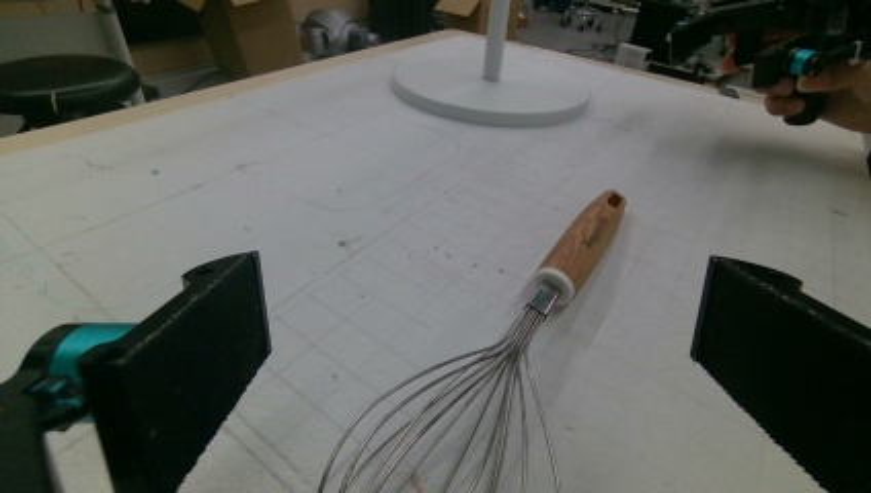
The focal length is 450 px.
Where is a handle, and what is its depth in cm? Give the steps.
Pixel: (572, 257)
Edge pixels: (564, 231), (599, 257)
Span in the image = sqrt((599 - 564)**2 + (257 - 231)**2) = 44 px
Real span ~ 2.2 cm
Depth = focal length * real span / span in the image = 450 * 2.2 / 44 = 22.5 cm
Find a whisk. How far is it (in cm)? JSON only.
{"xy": [442, 440], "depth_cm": 16.2}
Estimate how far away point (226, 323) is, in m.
0.077
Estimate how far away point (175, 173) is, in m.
0.301
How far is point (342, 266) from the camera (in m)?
0.235
